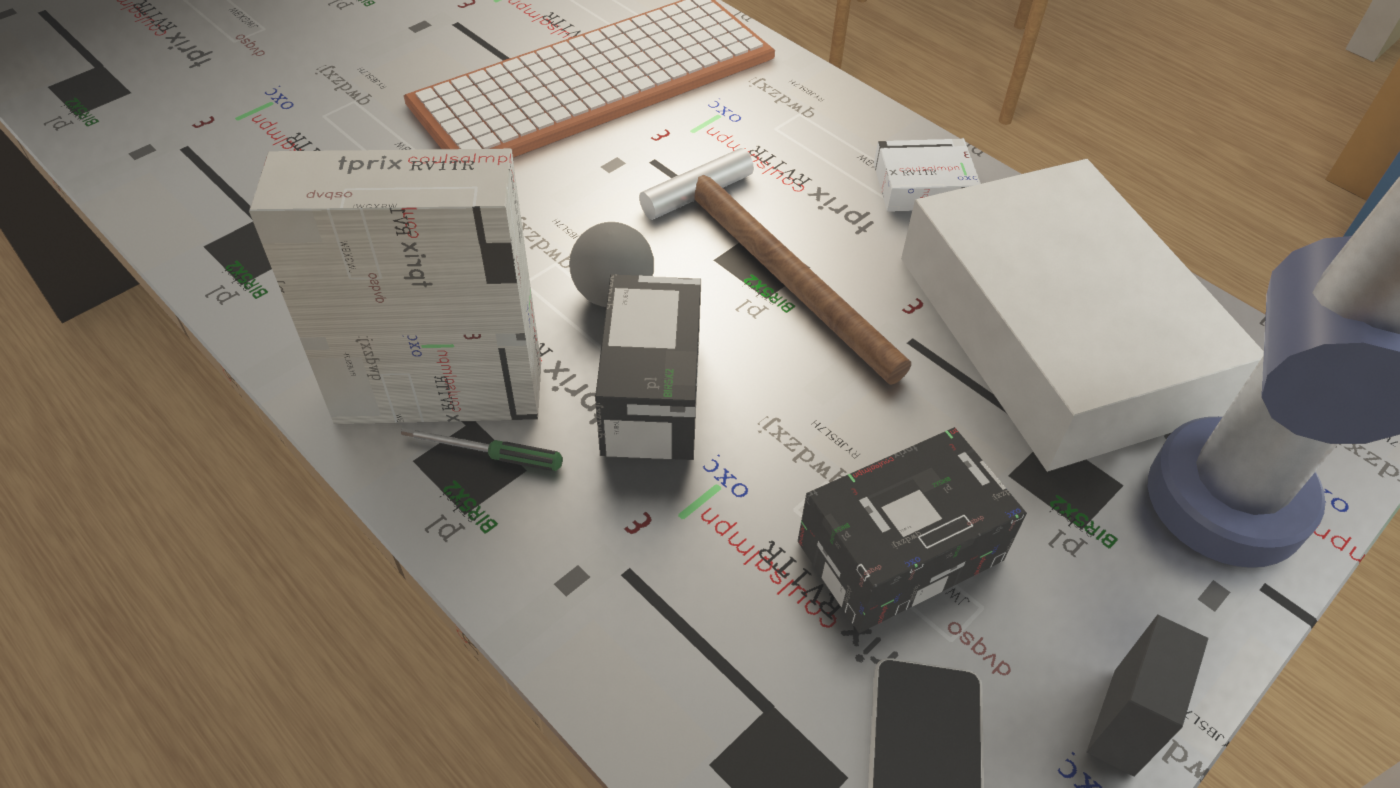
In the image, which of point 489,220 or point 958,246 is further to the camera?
point 958,246

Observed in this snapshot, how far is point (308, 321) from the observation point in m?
0.72

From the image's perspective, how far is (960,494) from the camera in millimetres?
709

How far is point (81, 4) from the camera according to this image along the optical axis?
1.16 metres

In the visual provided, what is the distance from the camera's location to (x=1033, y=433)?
2.637 ft

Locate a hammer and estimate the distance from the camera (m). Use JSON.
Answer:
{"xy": [773, 255], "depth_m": 0.906}

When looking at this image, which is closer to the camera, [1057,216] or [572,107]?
[1057,216]

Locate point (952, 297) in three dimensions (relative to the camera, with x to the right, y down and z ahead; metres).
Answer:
(0.205, -0.078, 0.869)

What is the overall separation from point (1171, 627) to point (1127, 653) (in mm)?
55

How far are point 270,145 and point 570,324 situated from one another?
14.76 inches

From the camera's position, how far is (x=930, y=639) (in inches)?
28.03

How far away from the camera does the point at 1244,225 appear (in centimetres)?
211.0

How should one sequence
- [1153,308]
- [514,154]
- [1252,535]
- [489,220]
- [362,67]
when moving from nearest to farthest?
[489,220] → [1252,535] → [1153,308] → [514,154] → [362,67]

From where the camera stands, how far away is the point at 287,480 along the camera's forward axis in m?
1.68

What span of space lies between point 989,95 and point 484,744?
5.676 ft

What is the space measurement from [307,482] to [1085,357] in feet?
4.19

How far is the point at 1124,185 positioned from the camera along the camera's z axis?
85.74 inches

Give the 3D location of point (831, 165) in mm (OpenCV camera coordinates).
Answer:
(125, -217, 1018)

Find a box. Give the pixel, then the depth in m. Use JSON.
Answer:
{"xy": [405, 281], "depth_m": 0.698}
